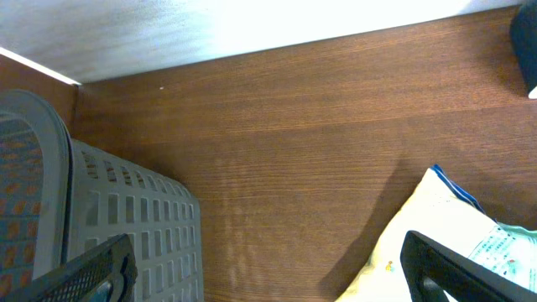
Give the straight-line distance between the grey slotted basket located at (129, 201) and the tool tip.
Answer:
About 24.8 cm.
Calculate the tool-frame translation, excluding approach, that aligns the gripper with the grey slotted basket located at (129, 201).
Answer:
15.0 cm left / 10.5 cm down.
